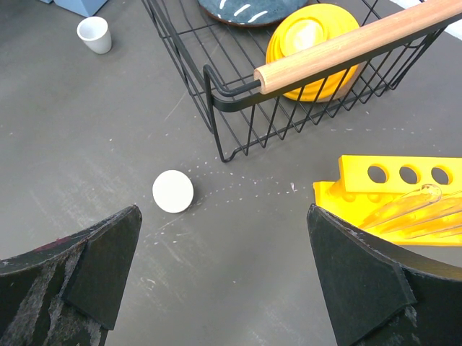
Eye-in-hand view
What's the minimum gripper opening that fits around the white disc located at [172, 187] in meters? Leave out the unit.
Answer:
0.052
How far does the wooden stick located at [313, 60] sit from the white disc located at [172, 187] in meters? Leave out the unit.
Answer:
0.224
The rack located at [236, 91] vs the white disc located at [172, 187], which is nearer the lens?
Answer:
rack
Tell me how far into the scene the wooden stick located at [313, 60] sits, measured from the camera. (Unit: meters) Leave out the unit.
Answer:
0.194
